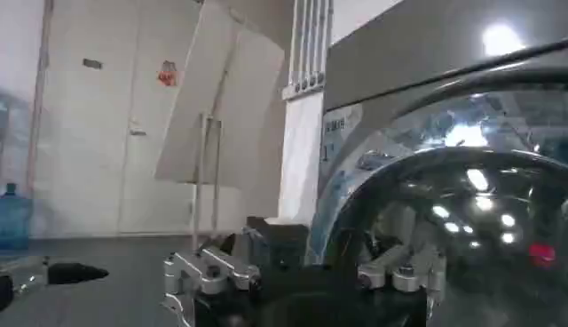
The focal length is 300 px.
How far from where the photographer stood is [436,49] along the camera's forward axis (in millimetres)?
395

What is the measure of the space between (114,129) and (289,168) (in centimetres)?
175.0

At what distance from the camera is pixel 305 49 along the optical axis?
2.03m

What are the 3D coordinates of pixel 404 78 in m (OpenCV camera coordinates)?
(0.176, -0.136, 0.439)

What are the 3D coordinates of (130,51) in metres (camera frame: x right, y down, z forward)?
(-1.469, -1.109, 2.736)

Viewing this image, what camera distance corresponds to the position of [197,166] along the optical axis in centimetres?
149.1

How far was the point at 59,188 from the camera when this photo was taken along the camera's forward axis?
8.307ft

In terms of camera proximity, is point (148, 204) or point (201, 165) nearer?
point (201, 165)

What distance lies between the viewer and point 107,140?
8.799 feet

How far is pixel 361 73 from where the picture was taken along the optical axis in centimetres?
51.9

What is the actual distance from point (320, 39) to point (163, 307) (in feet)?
5.94

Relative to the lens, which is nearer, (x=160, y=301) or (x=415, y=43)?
(x=415, y=43)

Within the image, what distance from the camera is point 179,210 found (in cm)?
296.8

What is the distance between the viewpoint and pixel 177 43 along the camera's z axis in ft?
9.58

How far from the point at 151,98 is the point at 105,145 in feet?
1.99

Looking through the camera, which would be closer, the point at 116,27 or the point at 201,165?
the point at 201,165

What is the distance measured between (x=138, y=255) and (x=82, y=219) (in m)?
0.78

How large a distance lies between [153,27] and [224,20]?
1.88 m

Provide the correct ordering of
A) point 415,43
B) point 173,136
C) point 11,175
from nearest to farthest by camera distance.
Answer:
1. point 415,43
2. point 173,136
3. point 11,175

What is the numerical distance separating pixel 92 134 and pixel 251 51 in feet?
6.38

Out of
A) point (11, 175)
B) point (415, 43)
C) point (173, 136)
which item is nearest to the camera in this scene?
point (415, 43)

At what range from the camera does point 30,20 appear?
7.899ft

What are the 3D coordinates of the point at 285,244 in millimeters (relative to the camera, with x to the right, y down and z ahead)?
(-11, 400, 1568)
